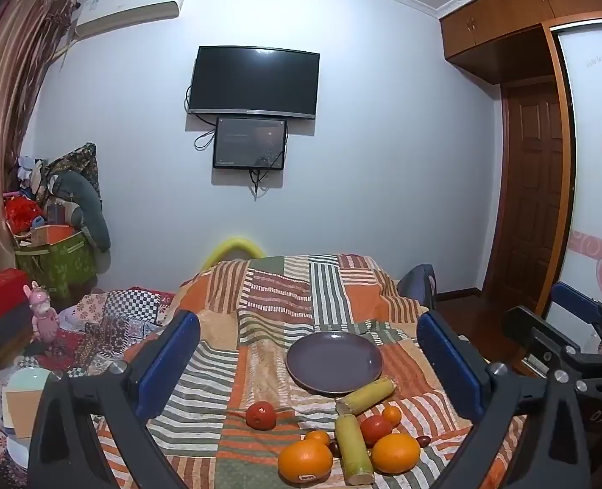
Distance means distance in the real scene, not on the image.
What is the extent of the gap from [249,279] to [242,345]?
0.226 m

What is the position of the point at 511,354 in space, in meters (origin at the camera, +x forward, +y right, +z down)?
(1.226, 1.427, 0.767)

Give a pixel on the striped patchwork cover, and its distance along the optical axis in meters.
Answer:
[274,299], 0.694 meters

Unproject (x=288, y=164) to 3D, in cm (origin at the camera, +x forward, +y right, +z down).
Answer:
(148.2, -7.5, -47.0)

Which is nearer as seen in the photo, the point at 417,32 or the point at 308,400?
the point at 308,400

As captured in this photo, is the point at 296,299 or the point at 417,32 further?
the point at 417,32

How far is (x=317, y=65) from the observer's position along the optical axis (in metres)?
1.288

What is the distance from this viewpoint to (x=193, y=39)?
3.748 feet

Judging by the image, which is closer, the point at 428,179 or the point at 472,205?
the point at 428,179

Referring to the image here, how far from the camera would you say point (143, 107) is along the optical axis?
120.1 centimetres

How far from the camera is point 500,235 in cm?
183.2

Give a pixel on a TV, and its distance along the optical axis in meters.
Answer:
(254, 82), 1.247 meters

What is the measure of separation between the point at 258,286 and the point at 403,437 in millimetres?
549

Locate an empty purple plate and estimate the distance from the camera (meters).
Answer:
(335, 361), 0.494 meters

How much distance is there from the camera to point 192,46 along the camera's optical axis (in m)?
1.154

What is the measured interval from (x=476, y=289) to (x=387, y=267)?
114.8 cm

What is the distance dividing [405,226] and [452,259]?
2.057ft

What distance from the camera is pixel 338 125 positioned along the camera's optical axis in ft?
4.839

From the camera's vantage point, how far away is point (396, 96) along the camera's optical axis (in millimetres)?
1489

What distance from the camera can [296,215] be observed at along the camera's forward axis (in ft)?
5.157
